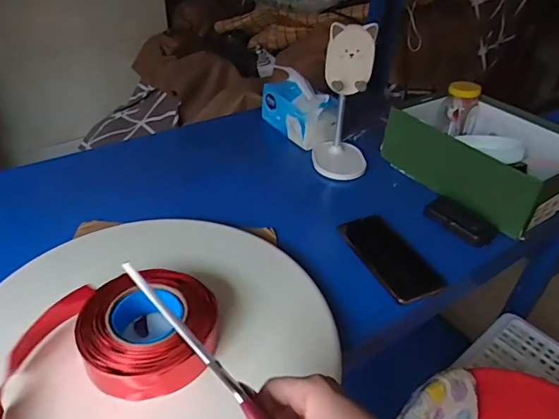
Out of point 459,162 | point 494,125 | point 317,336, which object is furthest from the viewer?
point 494,125

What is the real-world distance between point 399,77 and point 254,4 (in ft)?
1.688

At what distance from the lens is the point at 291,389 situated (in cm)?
33.7

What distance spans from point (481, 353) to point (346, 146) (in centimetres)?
45.5

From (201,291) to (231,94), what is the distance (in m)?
0.853

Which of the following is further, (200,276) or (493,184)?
(493,184)

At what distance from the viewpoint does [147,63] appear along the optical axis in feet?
4.746

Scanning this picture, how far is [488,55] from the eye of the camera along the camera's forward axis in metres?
1.650

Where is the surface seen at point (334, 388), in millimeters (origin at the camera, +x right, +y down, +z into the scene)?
(43, 137, 339)

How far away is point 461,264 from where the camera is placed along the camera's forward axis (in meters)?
0.698

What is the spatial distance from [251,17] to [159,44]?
1.034 feet

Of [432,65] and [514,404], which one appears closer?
[514,404]

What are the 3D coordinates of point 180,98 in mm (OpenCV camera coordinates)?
(-283, -317, 1258)

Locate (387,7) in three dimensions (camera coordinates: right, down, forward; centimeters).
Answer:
(28.2, -52.6, 114.8)

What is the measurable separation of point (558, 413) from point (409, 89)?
99.7 centimetres

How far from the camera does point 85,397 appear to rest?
1.393 feet

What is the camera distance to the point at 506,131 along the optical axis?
85.0 cm

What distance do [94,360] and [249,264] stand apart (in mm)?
215

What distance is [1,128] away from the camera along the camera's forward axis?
1.454 meters

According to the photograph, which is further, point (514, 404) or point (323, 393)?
point (514, 404)

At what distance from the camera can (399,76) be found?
4.206 feet

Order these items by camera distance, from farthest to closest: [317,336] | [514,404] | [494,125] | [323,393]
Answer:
1. [494,125]
2. [514,404]
3. [317,336]
4. [323,393]

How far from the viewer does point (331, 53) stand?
72.9 centimetres
